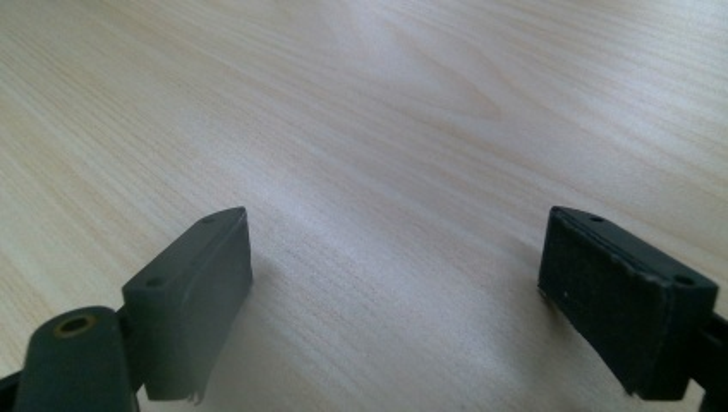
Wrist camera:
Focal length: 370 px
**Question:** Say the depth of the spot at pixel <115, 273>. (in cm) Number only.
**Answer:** 10.6

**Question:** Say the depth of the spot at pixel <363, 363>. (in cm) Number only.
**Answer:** 9.4

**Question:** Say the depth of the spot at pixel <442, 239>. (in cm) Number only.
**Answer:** 11.0

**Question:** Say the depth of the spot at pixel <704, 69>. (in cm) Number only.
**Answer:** 14.1

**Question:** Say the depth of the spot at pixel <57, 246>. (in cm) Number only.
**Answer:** 11.1

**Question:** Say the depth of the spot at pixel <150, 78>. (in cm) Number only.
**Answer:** 14.3

